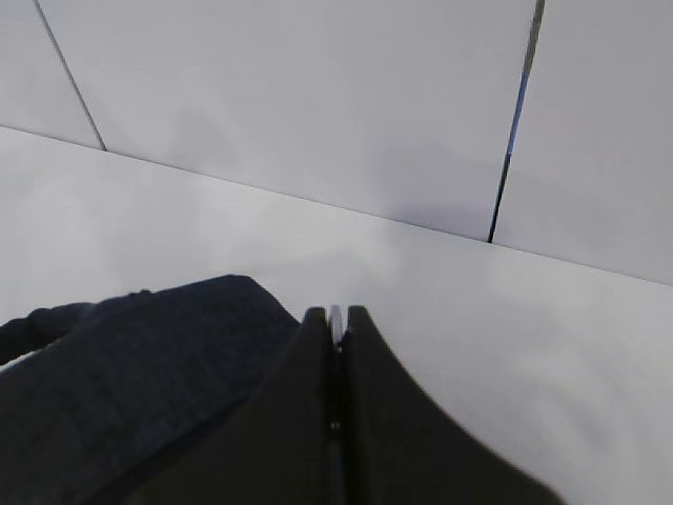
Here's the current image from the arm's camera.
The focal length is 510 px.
Checking: how far is pixel (420, 87) from pixel (366, 71), in millimetres?
42 millimetres
How far away does pixel (366, 71) sit from the point where this was shot, in millimetres?
387 millimetres
Does pixel (257, 456) sit beyond the 130 millimetres mark from the camera? Reply YES or NO.
NO
What is the true 3D distance from pixel (647, 385) to pixel (257, 456), in millimetres?
375 millimetres
Measure pixel (244, 36) to pixel (309, 19), straight line. Use millimetres.
64 millimetres
If I'm looking through this camera, how far away is pixel (309, 19), in millimetres?
374 millimetres
